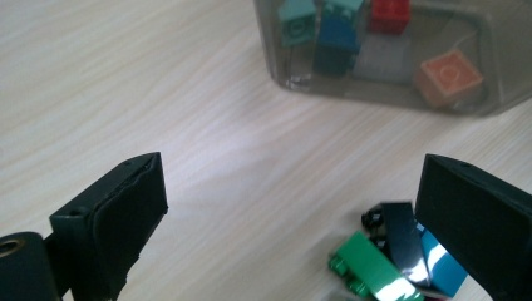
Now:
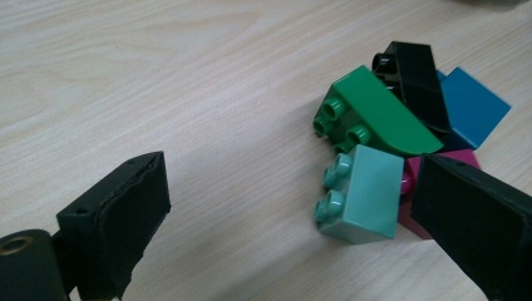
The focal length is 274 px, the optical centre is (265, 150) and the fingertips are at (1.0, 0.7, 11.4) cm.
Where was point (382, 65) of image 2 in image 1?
[374, 220]
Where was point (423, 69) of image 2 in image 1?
[405, 228]
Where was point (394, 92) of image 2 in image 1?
[383, 251]
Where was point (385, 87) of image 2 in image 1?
[377, 248]
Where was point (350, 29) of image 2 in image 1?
[351, 161]
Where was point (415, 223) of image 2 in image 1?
out of view
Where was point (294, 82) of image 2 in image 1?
[310, 221]
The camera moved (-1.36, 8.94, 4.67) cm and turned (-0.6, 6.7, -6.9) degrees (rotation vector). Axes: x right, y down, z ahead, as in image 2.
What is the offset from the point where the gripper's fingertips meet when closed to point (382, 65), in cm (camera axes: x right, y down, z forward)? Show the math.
Same point in image 1: (374, 220)
Lens distortion: small
Without the rotation = (374, 220) rotated by (0.6, -6.7, 6.9) degrees = (330, 225)
Parallax in y = 225 − 65 = 160 px
Pixels from centre = 225 − 150 = 75 px
Depth = (focal length × move down − pixels from centre × move ahead) ÷ parallax = (274 × 8.94 − 75 × 4.67) ÷ 160 = (2449.56 − 350.25) ÷ 160 = 2099.31 ÷ 160 = 13.1 cm
Right of the camera = (x − centre x) × depth ÷ focal length = (382 − 265) × 13.1 ÷ 274 = 5.6 cm
Down from the camera = (y − centre y) × depth ÷ focal length = (65 − 150) × 13.1 ÷ 274 = -4.1 cm
Offset = (right, down, depth) − fingertips = (5.6, -4.1, 13.1) − (1.0, 0.7, 11.4) = (4.6, -4.8, 1.7) cm
Would closing now pinch that exact spot? no
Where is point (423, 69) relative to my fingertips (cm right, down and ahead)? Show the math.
Same point in image 1: (405, 228)
Lens distortion: small
Without the rotation = (405, 228) rotated by (0.6, -6.7, 6.9) degrees = (357, 235)
Parallax in y = 235 − 69 = 166 px
Pixels from centre = 235 − 150 = 85 px
Depth = (focal length × move down − pixels from centre × move ahead) ÷ parallax = (274 × 8.94 − 85 × 4.67) ÷ 166 = (2449.56 − 396.95) ÷ 166 = 2052.61 ÷ 166 = 12.4 cm
Right of the camera = (x − centre x) × depth ÷ focal length = (423 − 265) × 12.4 ÷ 274 = 7.2 cm
Down from the camera = (y − centre y) × depth ÷ focal length = (69 − 150) × 12.4 ÷ 274 = -3.7 cm
Offset = (right, down, depth) − fingertips = (7.2, -3.7, 12.4) − (1.0, 0.7, 11.4) = (6.2, -4.4, 1.0) cm
Would closing now pinch that exact spot? no
